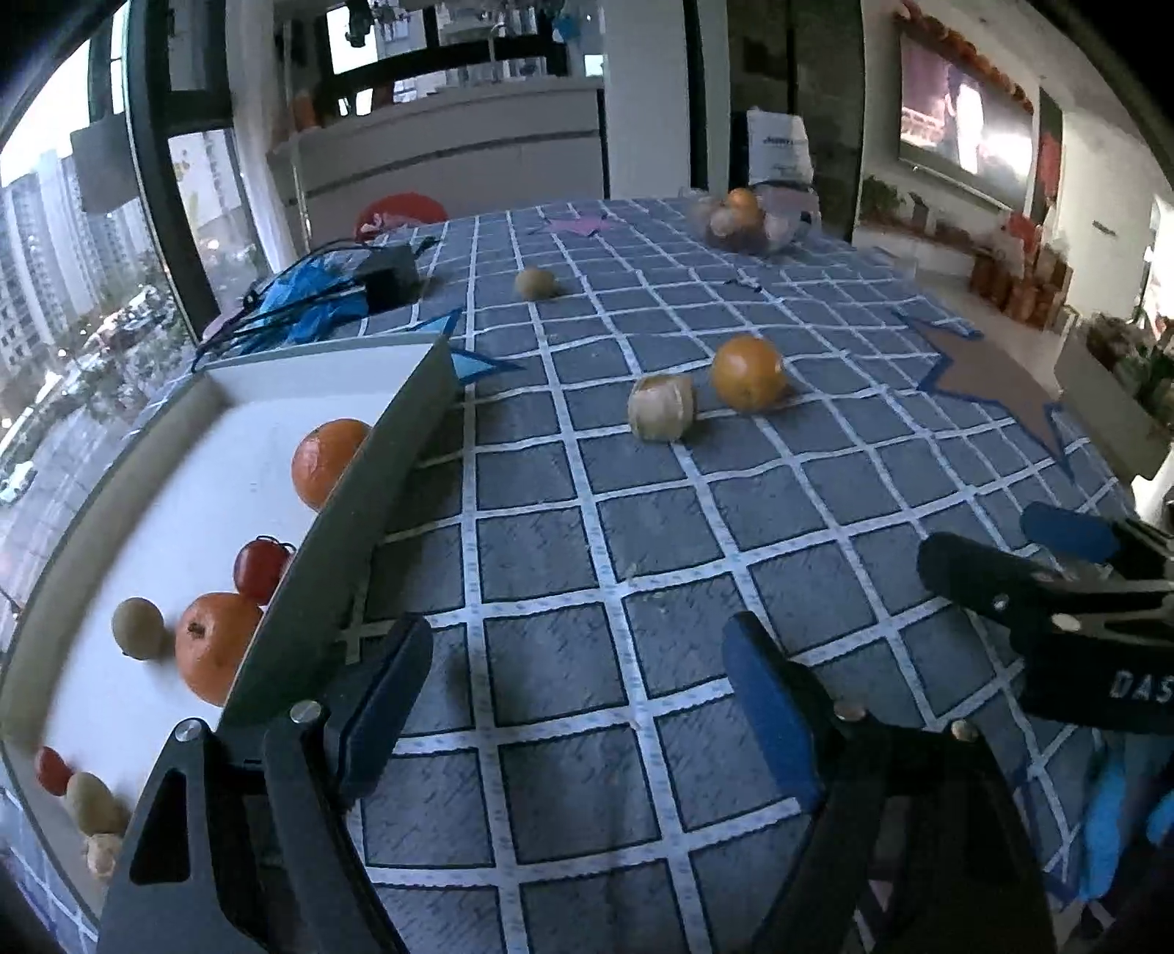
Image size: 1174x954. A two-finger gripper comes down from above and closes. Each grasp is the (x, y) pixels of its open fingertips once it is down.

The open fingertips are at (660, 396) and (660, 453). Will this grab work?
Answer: Yes

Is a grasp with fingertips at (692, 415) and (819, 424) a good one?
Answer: No

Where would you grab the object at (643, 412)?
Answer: [[597, 427], [720, 414]]

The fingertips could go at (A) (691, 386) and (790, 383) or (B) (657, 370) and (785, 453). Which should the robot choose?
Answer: A

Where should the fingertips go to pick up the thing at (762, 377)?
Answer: [[688, 376], [803, 404]]

